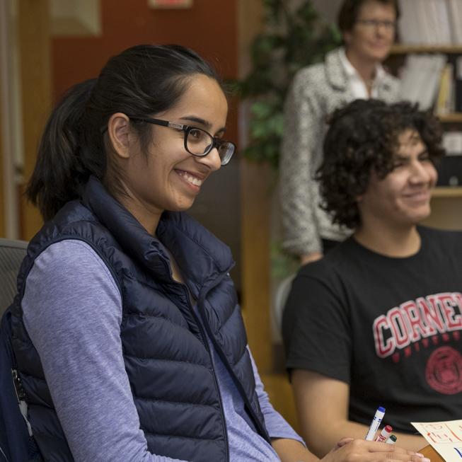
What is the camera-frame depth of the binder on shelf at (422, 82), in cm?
369.9
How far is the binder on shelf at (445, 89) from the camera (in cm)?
374.2
